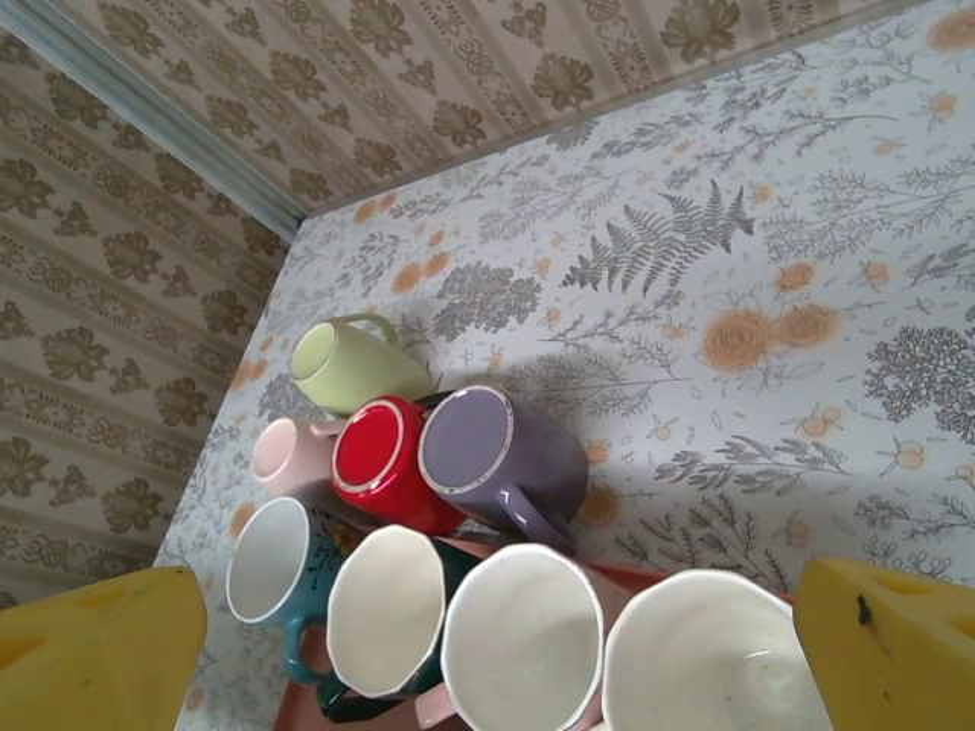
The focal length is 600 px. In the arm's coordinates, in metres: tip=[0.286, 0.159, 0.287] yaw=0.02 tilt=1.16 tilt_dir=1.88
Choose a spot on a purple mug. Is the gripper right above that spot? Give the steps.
Purple mug: at (495, 456)
Going straight down, the gripper lands at: (827, 722)
Offset right in the image ≈ -0.120 m
Offset up in the image ≈ 0.137 m
Image right, in the arm's axes = (cos(yaw), sin(yaw)) = (cos(0.02), sin(0.02)) = (1.000, 0.020)
Image up, in the arm's axes = (-sin(yaw), cos(yaw)) = (-0.020, 1.000)
Move = offset right × image right + offset up × image up = -0.120 × (1.000, 0.020) + 0.137 × (-0.020, 1.000) = (-0.123, 0.135) m
New position = tip + move = (0.286, 0.159) + (-0.123, 0.135) = (0.163, 0.294) m
Distance to move = √((-0.123)² + 0.135²) = 0.183 m
Lined up (within 0.02 m)? 0.183 ≥ 0.02, so no
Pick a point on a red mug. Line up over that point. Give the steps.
Red mug: at (377, 478)
Going straight down, the gripper lands at: (827, 722)
Offset right in the image ≈ -0.215 m
Offset up in the image ≈ 0.149 m
Image right, in the arm's axes = (cos(yaw), sin(yaw)) = (cos(0.02), sin(0.02)) = (1.000, 0.020)
Image up, in the arm's axes = (-sin(yaw), cos(yaw)) = (-0.020, 1.000)
Move = offset right × image right + offset up × image up = -0.215 × (1.000, 0.020) + 0.149 × (-0.020, 1.000) = (-0.218, 0.145) m
New position = tip + move = (0.286, 0.159) + (-0.218, 0.145) = (0.068, 0.304) m
Distance to move = √((-0.218)² + 0.145²) = 0.262 m
Already lined up (within 0.02 m)? 0.262 ≥ 0.02, so no
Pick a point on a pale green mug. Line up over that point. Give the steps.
Pale green mug: at (343, 366)
Going straight down, the gripper lands at: (827, 722)
Offset right in the image ≈ -0.255 m
Offset up in the image ≈ 0.254 m
Image right, in the arm's axes = (cos(yaw), sin(yaw)) = (cos(0.02), sin(0.02)) = (1.000, 0.020)
Image up, in the arm's axes = (-sin(yaw), cos(yaw)) = (-0.020, 1.000)
Move = offset right × image right + offset up × image up = -0.255 × (1.000, 0.020) + 0.254 × (-0.020, 1.000) = (-0.260, 0.249) m
New position = tip + move = (0.286, 0.159) + (-0.260, 0.249) = (0.026, 0.408) m
Distance to move = √((-0.260)² + 0.249²) = 0.360 m
Already lined up (within 0.02 m)? 0.360 ≥ 0.02, so no
